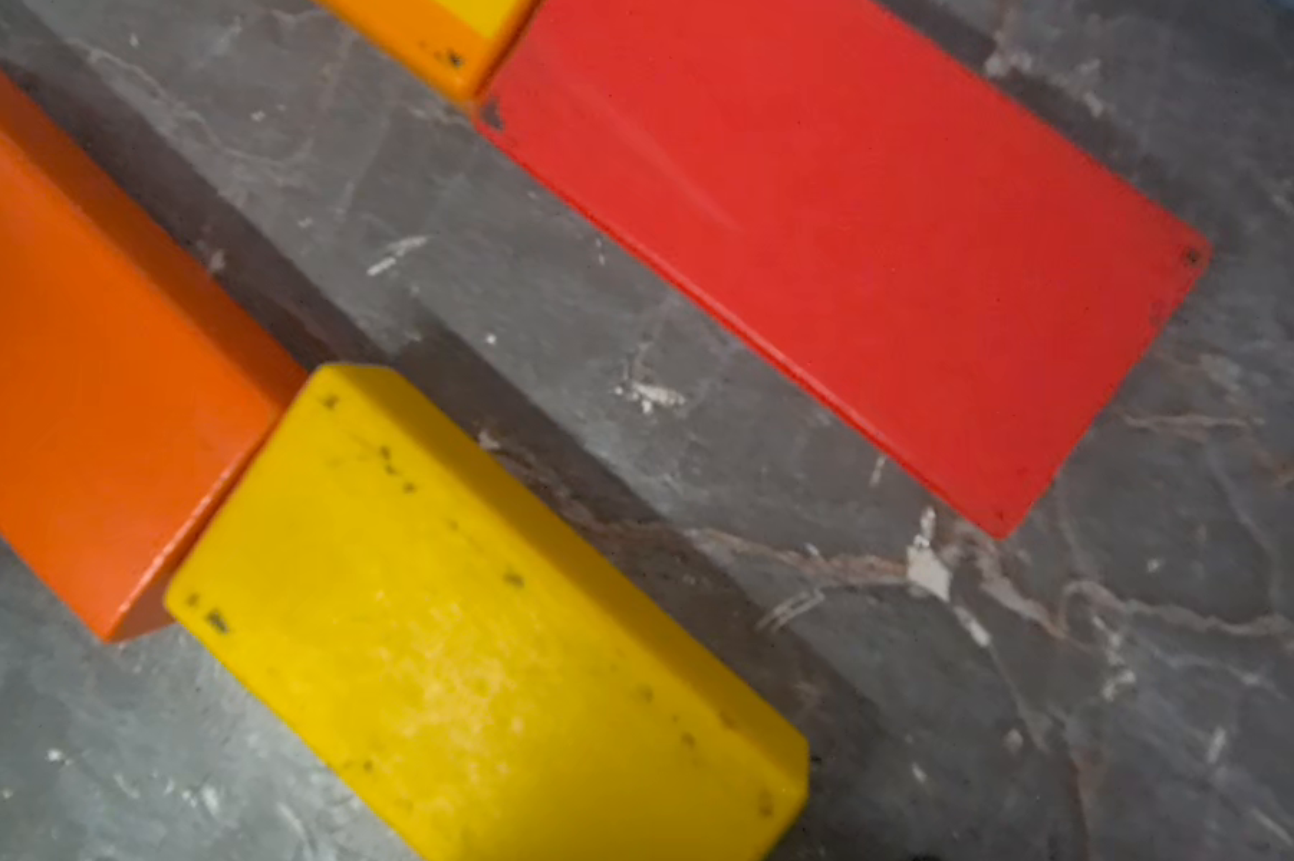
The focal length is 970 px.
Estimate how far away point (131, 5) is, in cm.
11.0
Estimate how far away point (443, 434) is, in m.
0.096
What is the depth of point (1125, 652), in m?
0.094
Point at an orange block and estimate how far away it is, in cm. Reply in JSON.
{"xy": [16, 312], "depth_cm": 9.6}
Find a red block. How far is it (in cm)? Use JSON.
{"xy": [820, 174], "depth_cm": 8.4}
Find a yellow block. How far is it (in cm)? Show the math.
Pixel: (514, 706)
Edge pixels: (374, 808), (601, 557)
Size in the image = √((601 − 374)² + (808 − 557)²) = 338 px
Actual size ≈ 3.1 cm
Distance from the camera = focal length × actual size ÷ size in the image = 970 × 3.1 ÷ 338 = 8.9 cm
